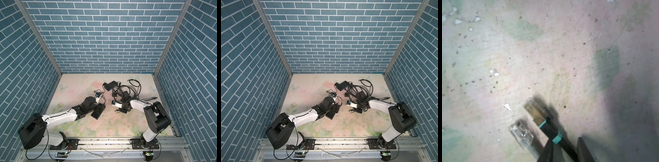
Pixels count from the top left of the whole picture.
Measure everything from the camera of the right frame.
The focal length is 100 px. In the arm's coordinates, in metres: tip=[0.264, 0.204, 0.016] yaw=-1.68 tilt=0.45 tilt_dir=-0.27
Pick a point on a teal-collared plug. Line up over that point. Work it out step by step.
Teal-collared plug: at (536, 114)
Going straight down, the gripper lands at: (562, 142)
Offset right in the image ≈ -0.023 m
Offset up in the image ≈ 0.028 m
Image right, in the arm's axes = (cos(yaw), sin(yaw)) = (cos(-1.68), sin(-1.68)) = (-0.109, -0.994)
Image up, in the arm's axes = (-sin(yaw), cos(yaw)) = (0.994, -0.109)
Move = offset right × image right + offset up × image up = -0.023 × (-0.109, -0.994) + 0.028 × (0.994, -0.109) = (0.030, 0.020) m
Target = tip + move = (0.264, 0.204) + (0.030, 0.020) = (0.294, 0.224) m
Length of the move = √(0.030² + 0.020²) = 0.036 m
Lined up before the move (within 0.02 m)? 0.036 ≥ 0.02, so no
